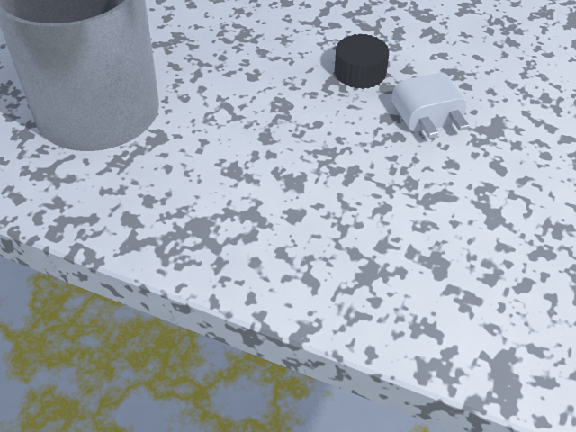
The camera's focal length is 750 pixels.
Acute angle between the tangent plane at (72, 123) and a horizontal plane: 88°
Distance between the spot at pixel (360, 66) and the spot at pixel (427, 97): 6 centimeters
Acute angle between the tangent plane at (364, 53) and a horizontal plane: 0°
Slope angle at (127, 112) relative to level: 89°
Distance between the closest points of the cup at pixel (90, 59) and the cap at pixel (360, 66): 13 centimeters
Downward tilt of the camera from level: 49°
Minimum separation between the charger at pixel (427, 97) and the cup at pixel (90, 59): 16 centimeters
